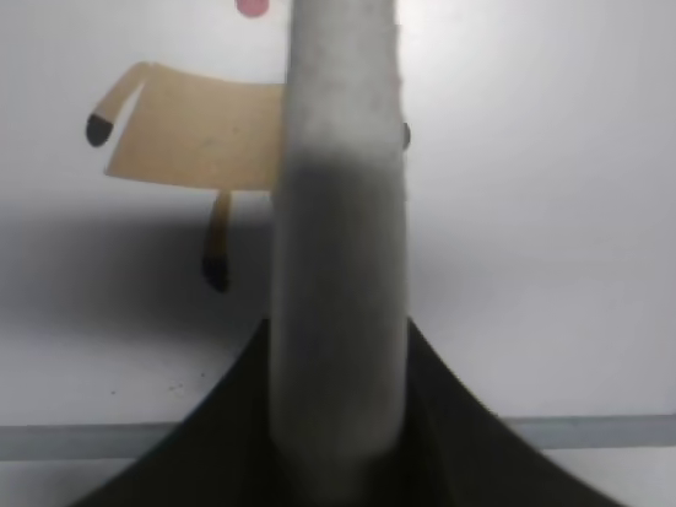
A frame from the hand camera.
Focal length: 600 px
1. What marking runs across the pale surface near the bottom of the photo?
A straight grey band runs from side to side across it.
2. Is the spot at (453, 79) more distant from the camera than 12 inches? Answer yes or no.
No.
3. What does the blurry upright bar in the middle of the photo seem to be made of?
Plastic or metal
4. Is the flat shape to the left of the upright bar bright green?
No, it's tan.
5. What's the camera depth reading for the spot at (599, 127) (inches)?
4.9 inches.
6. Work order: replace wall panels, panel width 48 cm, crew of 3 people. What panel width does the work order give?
The work order gives a panel width of 48 cm.
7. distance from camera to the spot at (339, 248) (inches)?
3.1 inches.
